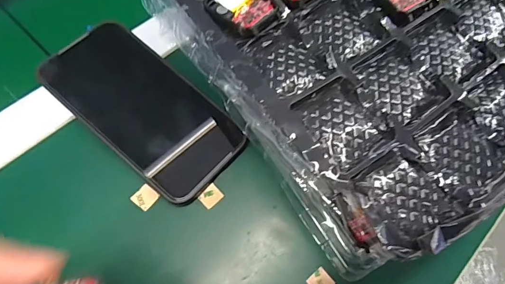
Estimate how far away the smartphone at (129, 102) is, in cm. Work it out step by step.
Edge pixels: (69, 44), (215, 178)
Real size parallel to the image plane ≈ 15.5 cm
Size in pixels = sqrt((215 - 69)^2 + (178 - 44)^2) = 198 px
Focal length ≈ 370 px
Distance = focal length * real size / size in pixels = 370 * 15.5 / 198 = 29.0 cm
